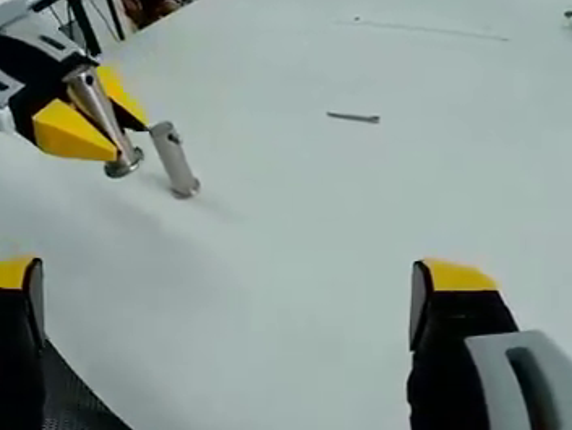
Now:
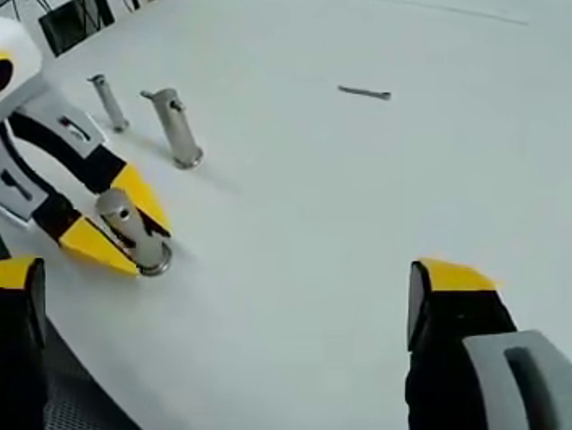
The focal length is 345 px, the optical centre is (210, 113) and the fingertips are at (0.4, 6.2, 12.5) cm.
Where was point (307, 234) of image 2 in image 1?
[304, 255]
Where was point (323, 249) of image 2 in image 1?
[321, 268]
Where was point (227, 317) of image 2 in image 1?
[230, 334]
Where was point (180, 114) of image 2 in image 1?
[178, 146]
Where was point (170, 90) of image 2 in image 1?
[167, 123]
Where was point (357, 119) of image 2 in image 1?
[347, 143]
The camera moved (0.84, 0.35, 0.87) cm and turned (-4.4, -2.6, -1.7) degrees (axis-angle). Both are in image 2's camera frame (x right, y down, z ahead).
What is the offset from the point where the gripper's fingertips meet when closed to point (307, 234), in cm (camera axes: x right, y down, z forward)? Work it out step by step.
Same point in image 1: (304, 255)
Lens distortion: too large to triangulate
Depth by eye ≈ 20.0 cm
Right of the camera ≈ 6.0 cm
Down from the camera ≈ 7.6 cm
Offset = (right, down, depth) − fingertips = (6.0, 7.6, 20.0) − (0.4, 6.2, 12.5) = (5.6, 1.4, 7.5) cm
If I closed now, would that point be between the fingertips? no
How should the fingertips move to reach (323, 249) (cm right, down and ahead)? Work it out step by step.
Same point in image 1: (321, 268)
Lens distortion: too large to triangulate
Depth by eye ≈ 18.8 cm
Right of the camera ≈ 6.8 cm
Down from the camera ≈ 8.1 cm
Offset = (right, down, depth) − fingertips = (6.8, 8.1, 18.8) − (0.4, 6.2, 12.5) = (6.4, 1.9, 6.3) cm
If I closed now, would that point be between the fingertips? no
